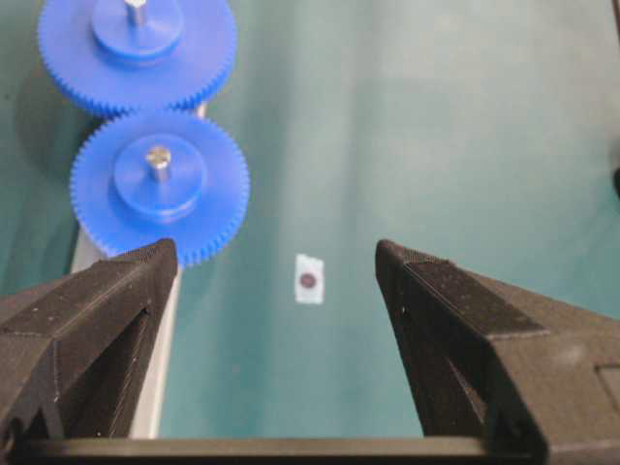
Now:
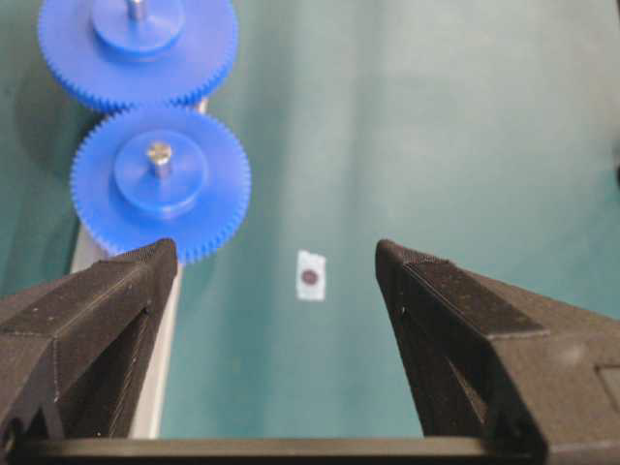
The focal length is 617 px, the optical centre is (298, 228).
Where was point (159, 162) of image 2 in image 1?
[158, 166]
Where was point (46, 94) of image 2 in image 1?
[45, 98]
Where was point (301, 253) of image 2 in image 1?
[300, 256]
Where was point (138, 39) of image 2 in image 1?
[137, 43]
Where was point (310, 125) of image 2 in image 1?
[308, 129]
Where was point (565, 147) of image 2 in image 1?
[562, 150]
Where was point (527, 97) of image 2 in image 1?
[524, 100]
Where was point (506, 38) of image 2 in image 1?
[503, 42]
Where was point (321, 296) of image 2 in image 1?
[319, 300]
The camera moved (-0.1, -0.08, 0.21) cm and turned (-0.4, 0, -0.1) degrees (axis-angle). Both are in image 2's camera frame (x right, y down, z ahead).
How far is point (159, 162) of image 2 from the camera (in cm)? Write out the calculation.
Same point in image 1: (158, 166)
Lens distortion: small
Corrected for the turn = (158, 166) rotated by (0.4, 0, 0.1) degrees = (158, 161)
Disparity in x = 158 − 159 = -1 px, too small to triangulate
Estimated depth ≈ 31.8 cm
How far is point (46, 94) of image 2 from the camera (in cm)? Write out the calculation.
Same point in image 1: (45, 98)
Lens distortion: small
Corrected for the turn = (45, 98) rotated by (0.4, 0, 0.1) degrees = (45, 93)
Disparity in x = 45 − 46 = -1 px, too small to triangulate
Estimated depth ≈ 43.0 cm
